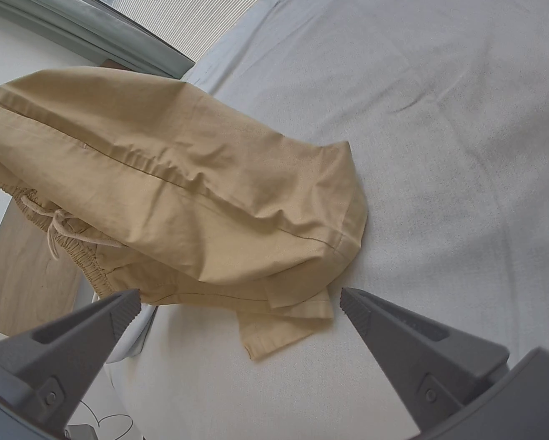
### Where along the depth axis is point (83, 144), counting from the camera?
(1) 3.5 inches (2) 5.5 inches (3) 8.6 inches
2

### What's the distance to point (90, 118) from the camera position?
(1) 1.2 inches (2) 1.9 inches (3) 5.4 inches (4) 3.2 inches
3

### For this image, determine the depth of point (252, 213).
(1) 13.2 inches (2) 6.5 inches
2

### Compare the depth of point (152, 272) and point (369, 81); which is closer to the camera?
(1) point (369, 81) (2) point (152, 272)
1

